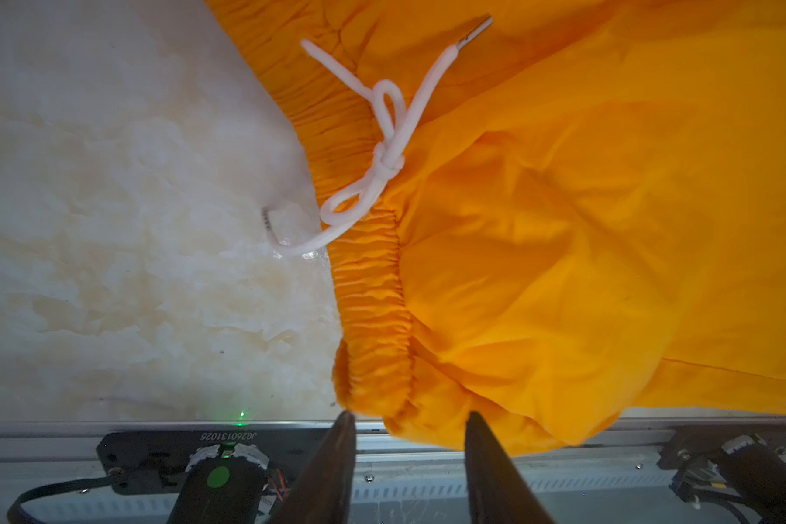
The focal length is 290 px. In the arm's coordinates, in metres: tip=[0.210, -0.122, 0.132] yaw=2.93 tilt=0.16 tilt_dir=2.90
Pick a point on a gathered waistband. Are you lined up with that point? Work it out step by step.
Gathered waistband: pixel (377, 291)
Going straight down, the gripper lands at: (385, 300)
Gap right in the image ≈ -0.004 m
Gap up in the image ≈ 0.004 m
Image right, in the arm's axes = (cos(yaw), sin(yaw)) = (cos(2.93), sin(2.93)) = (-0.978, 0.210)
Image up, in the arm's axes = (-sin(yaw), cos(yaw)) = (-0.210, -0.978)
Move = gap right × image right + gap up × image up = -0.004 × (-0.978, 0.210) + 0.004 × (-0.210, -0.978) = (0.003, -0.005) m
New position = tip + move = (0.210, -0.122) + (0.003, -0.005) = (0.213, -0.127) m
Distance to move = √(0.003² + (-0.005)²) = 0.006 m
Lined up (within 0.02 m)? 0.006 < 0.02, so yes
